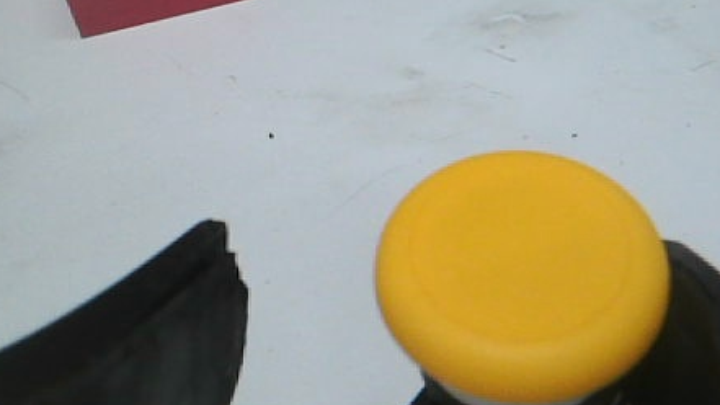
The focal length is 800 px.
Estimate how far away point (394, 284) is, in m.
0.099
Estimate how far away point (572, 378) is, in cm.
9.0
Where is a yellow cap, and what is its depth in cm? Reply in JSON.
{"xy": [521, 267], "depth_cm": 9.9}
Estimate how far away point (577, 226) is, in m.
0.103
